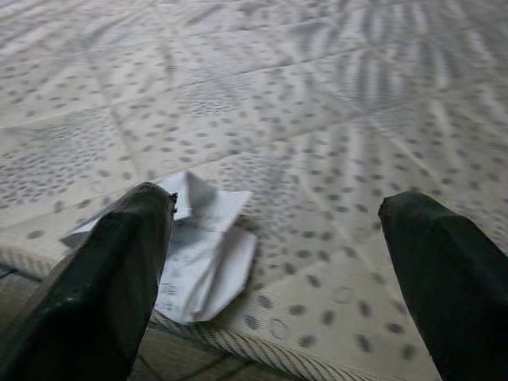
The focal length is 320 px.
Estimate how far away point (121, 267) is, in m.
0.063
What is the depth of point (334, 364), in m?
0.157
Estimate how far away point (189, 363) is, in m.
0.166
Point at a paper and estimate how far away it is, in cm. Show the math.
Position in the image: (199, 246)
Endpoints: (205, 319), (207, 183)
Size in the image = √((207 - 205)² + (319 - 183)²) = 136 px
Physical size ≈ 7.6 cm
Depth = focal length · physical size / size in the image = 320 · 7.6 / 136 = 17.9 cm
